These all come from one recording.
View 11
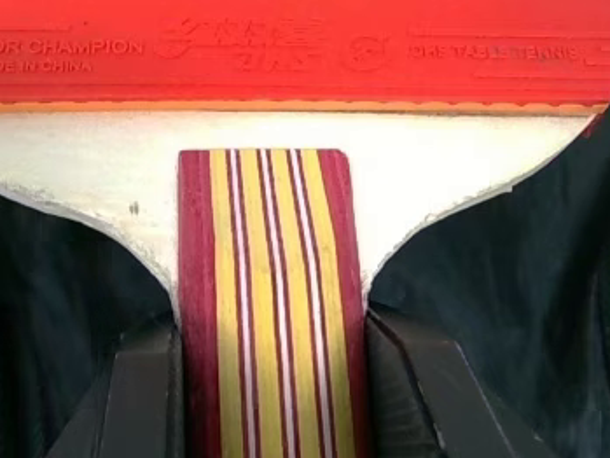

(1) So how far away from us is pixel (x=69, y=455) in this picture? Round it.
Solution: 0.06 meters.
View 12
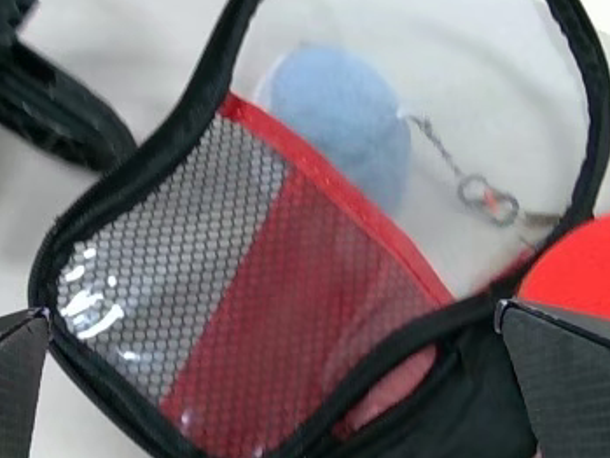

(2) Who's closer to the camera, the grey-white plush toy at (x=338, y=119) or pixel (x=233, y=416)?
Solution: Pixel (x=233, y=416).
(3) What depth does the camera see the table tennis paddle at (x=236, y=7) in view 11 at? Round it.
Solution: 0.11 meters.
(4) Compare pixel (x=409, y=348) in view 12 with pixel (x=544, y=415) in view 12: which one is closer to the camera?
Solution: Pixel (x=544, y=415) in view 12.
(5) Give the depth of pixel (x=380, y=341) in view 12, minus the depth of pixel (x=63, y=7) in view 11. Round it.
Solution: 0.16 meters.
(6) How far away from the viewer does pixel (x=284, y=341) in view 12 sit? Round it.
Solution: 0.26 meters.
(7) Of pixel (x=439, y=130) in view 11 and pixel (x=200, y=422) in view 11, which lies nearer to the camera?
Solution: Pixel (x=200, y=422) in view 11.
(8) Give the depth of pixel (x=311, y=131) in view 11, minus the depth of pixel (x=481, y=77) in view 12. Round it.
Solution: -0.31 meters.
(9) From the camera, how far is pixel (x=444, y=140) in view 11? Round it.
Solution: 0.11 meters.
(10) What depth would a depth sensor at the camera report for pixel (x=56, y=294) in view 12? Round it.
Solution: 0.24 meters.
